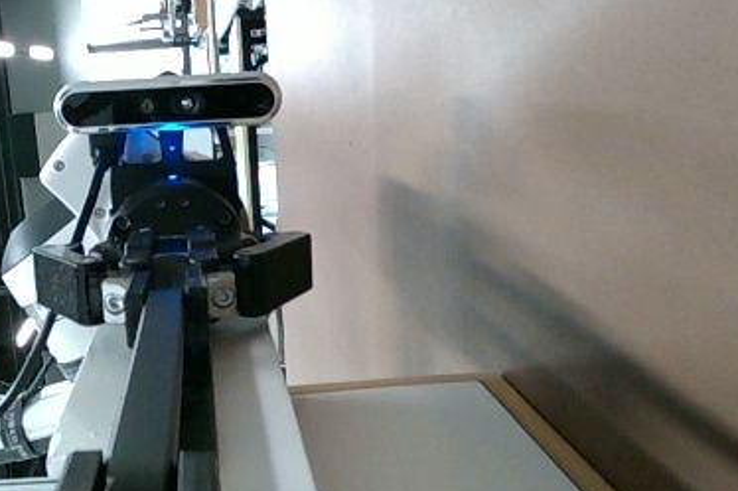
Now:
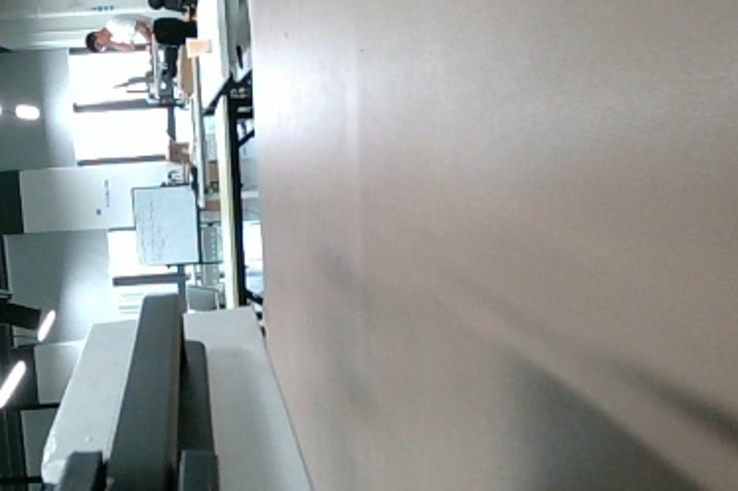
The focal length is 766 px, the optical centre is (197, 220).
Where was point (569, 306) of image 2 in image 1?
[600, 102]
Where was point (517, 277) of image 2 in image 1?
[542, 91]
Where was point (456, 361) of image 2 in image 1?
[474, 209]
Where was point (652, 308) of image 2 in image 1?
[698, 68]
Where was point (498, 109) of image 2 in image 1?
out of view
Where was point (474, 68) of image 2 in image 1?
out of view
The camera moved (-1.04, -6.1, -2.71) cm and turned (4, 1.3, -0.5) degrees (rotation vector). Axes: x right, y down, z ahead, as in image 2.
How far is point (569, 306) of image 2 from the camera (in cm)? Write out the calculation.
Match in image 1: (600, 102)
Lens distortion: small
Without the rotation = (600, 102) rotated by (-4, -1.3, 0.5) degrees = (576, 161)
Shift in y = 161 - 306 = -145 px
Pixels from centre = 161 - 220 = -59 px
Depth = (focal length * move down - pixels from centre * move ahead) / shift = (766 * (-6.1) - (-59) * (-2.71)) / (-145) = (-4672.6 - 159.89) / (-145) = -4832.49 / (-145) = 33.3 cm
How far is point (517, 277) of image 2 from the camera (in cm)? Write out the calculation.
Match in image 1: (542, 91)
Lens distortion: small
Without the rotation = (542, 91) rotated by (-4, -1.3, 0.5) degrees = (519, 149)
Shift in y = 149 - 277 = -128 px
Pixels from centre = 149 - 220 = -71 px
Depth = (focal length * move down - pixels from centre * move ahead) / shift = (766 * (-6.1) - (-71) * (-2.71)) / (-128) = (-4672.6 - 192.41) / (-128) = -4865.01 / (-128) = 38.0 cm
